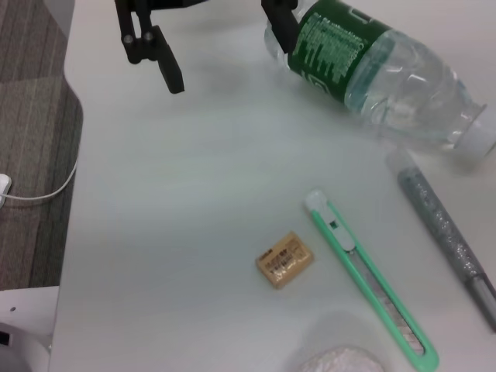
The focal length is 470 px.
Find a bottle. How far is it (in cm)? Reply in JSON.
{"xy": [386, 77], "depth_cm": 30.7}
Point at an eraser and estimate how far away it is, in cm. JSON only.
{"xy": [288, 257], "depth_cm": 29.8}
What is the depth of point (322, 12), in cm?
32.4
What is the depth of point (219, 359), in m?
0.29
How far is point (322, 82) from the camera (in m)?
0.33
